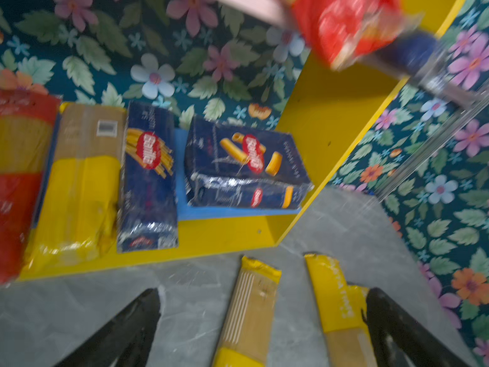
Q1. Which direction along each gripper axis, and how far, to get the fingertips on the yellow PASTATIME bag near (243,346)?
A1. 30 mm left, 287 mm down and 130 mm forward

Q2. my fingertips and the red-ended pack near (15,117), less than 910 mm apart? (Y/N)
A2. Y

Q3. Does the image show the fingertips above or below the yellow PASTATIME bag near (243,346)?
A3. above

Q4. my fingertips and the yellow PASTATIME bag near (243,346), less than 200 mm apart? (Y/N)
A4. N

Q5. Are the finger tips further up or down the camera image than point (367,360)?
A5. up

